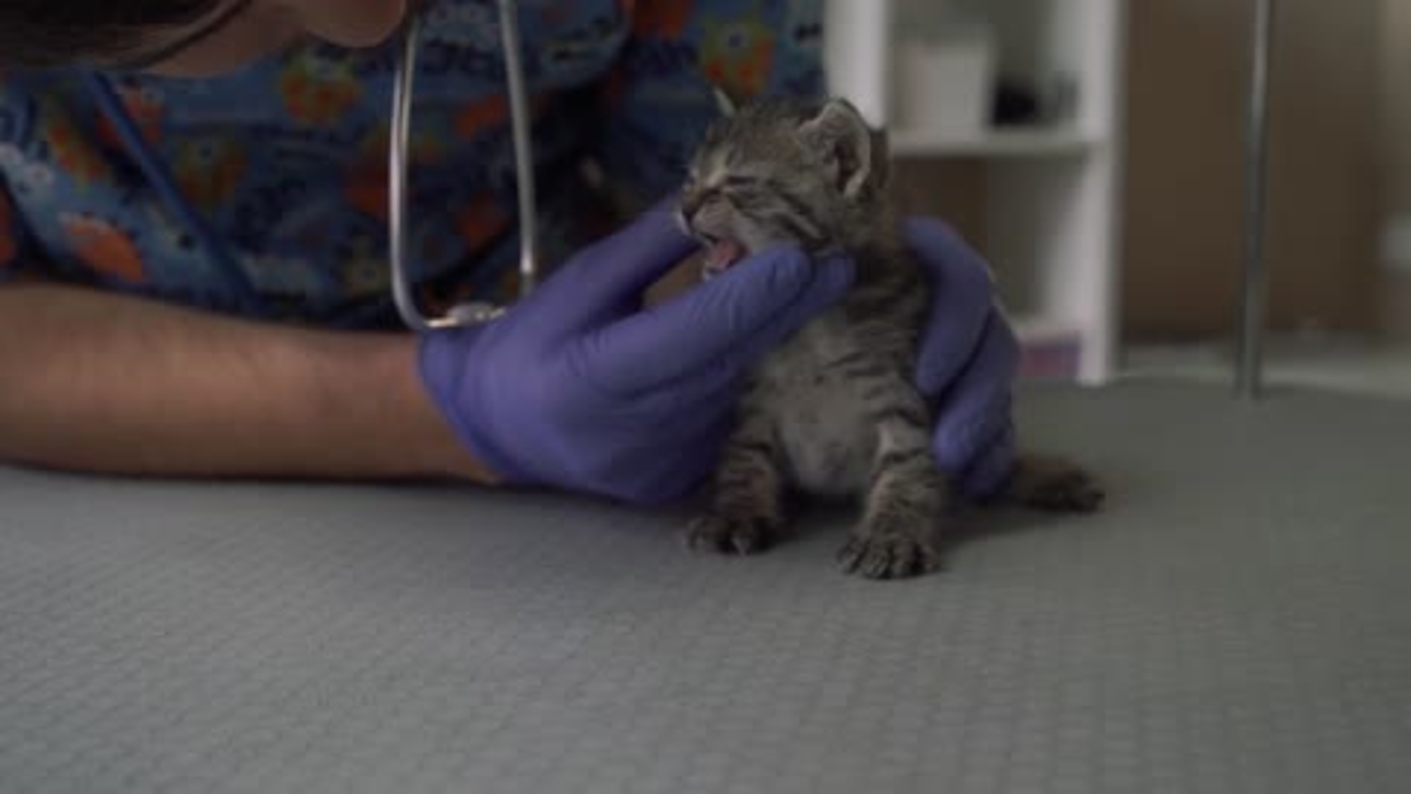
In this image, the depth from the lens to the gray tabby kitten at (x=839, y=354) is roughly 832 mm.
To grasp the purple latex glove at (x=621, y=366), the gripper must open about 96 mm.
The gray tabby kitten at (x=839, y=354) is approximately 65 mm in width.
